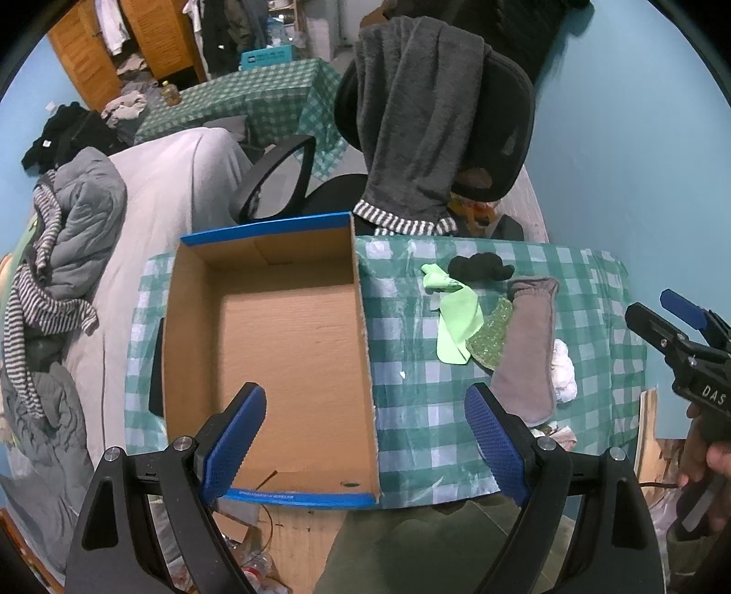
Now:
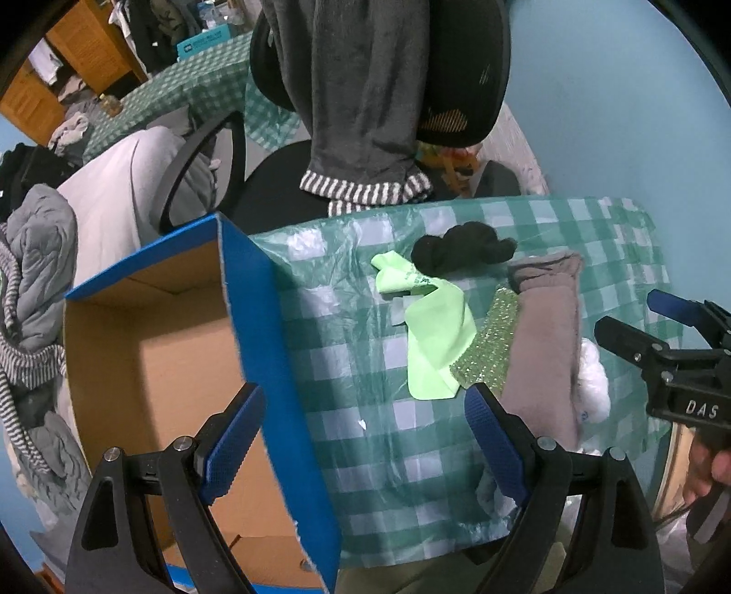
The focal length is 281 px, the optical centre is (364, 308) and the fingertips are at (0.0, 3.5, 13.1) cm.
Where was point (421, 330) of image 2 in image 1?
[449, 315]
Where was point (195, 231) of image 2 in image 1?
[326, 219]
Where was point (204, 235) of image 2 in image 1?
[333, 225]
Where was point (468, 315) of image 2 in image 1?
[479, 310]
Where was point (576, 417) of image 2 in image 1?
[551, 389]
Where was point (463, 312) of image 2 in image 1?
[476, 307]
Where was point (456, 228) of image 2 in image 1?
[477, 255]
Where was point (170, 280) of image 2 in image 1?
[278, 251]
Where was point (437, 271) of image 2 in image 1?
[463, 279]
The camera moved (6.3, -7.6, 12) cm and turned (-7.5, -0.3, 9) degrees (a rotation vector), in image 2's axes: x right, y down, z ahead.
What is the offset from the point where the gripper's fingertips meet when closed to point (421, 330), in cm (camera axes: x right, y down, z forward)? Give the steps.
Match in image 1: (449, 315)
Lens distortion: small
Without the rotation = (449, 315) rotated by (7.5, 0.3, -9) degrees = (448, 265)
Parallax in y = 265 - 330 = -65 px
Pixels from centre = 265 - 308 = -43 px
Depth = (focal length * move down - pixels from centre * move ahead) / parallax = (281 * (-7.6) - (-43) * 12) / (-65) = (-2135.6 - (-516)) / (-65) = -1619.6 / (-65) = 24.9 cm
Right of the camera ~ 5.2 cm
Down from the camera ~ 2.0 cm
From the fingertips = (right, down, depth) - fingertips = (5.2, 2.0, 24.9) - (0.0, 3.5, 13.1) = (5.2, -1.5, 11.8) cm
Between the fingers? no
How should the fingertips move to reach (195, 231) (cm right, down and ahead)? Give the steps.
Match in image 1: (326, 219)
Lens distortion: too large to triangulate
Depth ~ 16.8 cm
Right of the camera ~ -12.0 cm
Down from the camera ~ -5.4 cm
From the fingertips = (right, down, depth) - fingertips = (-12.0, -5.4, 16.8) - (0.0, 3.5, 13.1) = (-12.0, -8.9, 3.7) cm
Between the fingers? no
